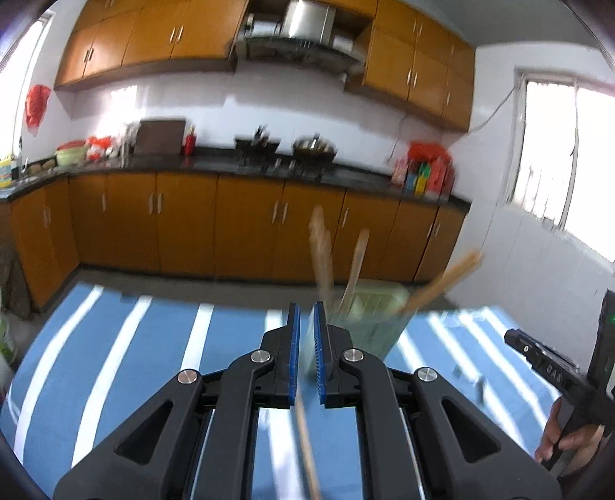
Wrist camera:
[request] How far off is the translucent green holder @ (369, 319) from whoever took this picture in meters? Answer in JSON.
[reply] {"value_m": 0.274}
[request] Check whether the distance from the camera to the blue striped tablecloth @ (135, 365) is below 0.1 m. Answer in JSON.
[reply] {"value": false}
[request] With the chopstick @ (308, 442) as zero, what's the depth of the surface at (391, 215) in meters? Answer in JSON.
[reply] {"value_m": 1.328}
[request] Who is nearer to the camera, the surface at (388, 339) or the surface at (259, 115)? Answer in JSON.
[reply] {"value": "surface at (388, 339)"}
[request] I need the depth offset of the surface at (396, 192) relative to the surface at (446, 340), please. I need it in meters. Answer in JSON.
[reply] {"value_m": 1.120}
[request] Quick sanity check: the surface at (236, 194) more than 1.6 m out from the camera? Answer in JSON.
[reply] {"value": false}
[request] What's the range from the camera to the surface at (346, 324) in meters? Answer in JSON.
[reply] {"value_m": 0.269}
